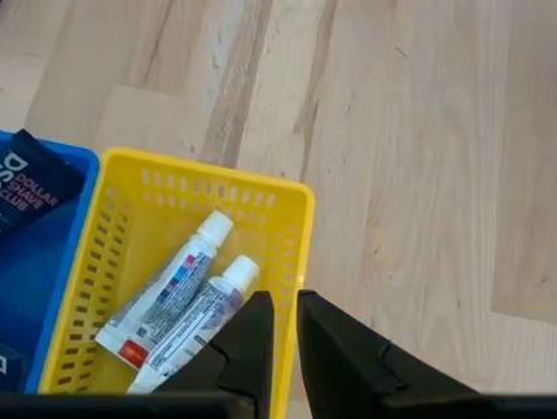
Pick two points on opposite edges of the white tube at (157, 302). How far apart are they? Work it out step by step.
Physical size ≈ 10.0 cm
Endpoints: (115, 354), (228, 218)
Size in the image = √((228 − 115)² + (354 − 218)²) = 177 px
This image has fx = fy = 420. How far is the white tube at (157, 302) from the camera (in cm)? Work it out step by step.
Depth = focal length × physical size ÷ size in the image = 420 × 10.0 ÷ 177 = 23.7 cm
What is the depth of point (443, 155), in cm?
29.8
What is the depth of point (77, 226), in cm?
20.2
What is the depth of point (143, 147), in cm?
27.6
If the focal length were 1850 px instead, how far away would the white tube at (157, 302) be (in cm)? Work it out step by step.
Depth = focal length × physical size ÷ size in the image = 1850 × 10.0 ÷ 177 = 104.5 cm
